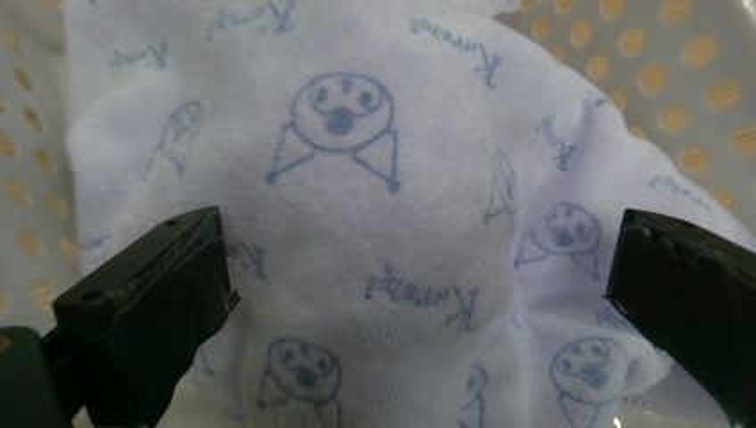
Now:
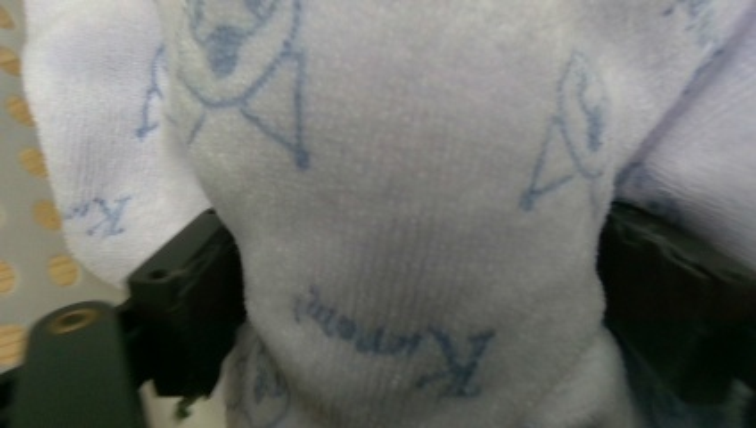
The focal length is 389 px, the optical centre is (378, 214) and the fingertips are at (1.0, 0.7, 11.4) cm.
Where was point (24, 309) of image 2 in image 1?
out of view
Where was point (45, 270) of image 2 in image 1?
[29, 291]
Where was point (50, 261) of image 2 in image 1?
[34, 284]
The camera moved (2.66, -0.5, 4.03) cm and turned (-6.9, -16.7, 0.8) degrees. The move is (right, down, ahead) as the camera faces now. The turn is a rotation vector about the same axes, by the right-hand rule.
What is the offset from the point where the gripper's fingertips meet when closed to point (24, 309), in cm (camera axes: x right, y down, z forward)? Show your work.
In image 1: out of view, so can't triangulate
Estimated depth ≈ 12.7 cm
Right of the camera = (x - centre x) × depth / focal length = (24 - 378) × 12.7 / 389 = -11.6 cm
Down from the camera = (y - centre y) × depth / focal length = (309 - 214) × 12.7 / 389 = 3.1 cm
From the fingertips = (right, down, depth) - fingertips = (-11.6, 3.1, 12.7) - (1.0, 0.7, 11.4) = (-12.6, 2.4, 1.3) cm
Between the fingers? no
